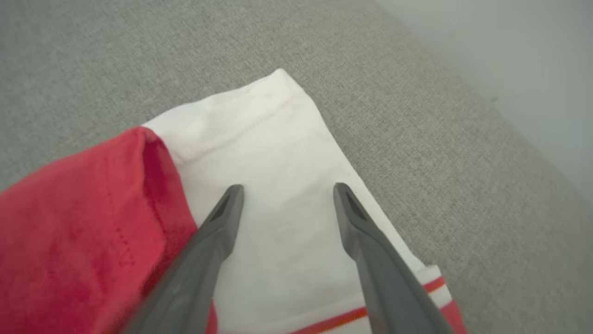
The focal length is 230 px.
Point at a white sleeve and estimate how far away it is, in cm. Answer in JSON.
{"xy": [278, 153], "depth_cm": 11.4}
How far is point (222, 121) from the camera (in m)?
0.114
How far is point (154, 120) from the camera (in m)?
0.111
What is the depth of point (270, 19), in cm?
13.9
